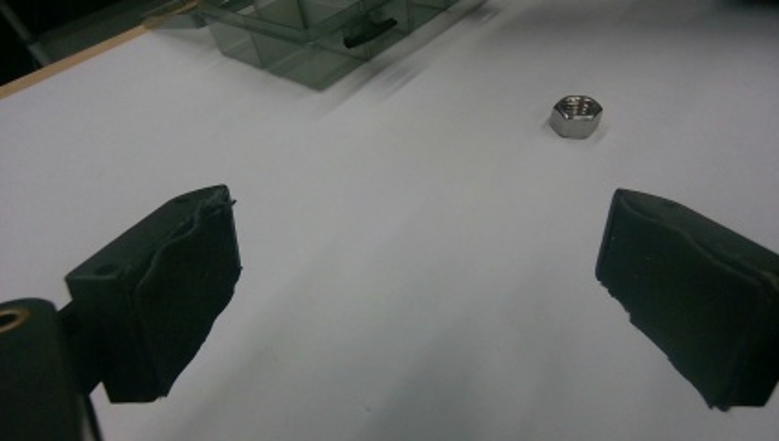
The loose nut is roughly 2.4 cm across.
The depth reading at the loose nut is 20.1 cm.
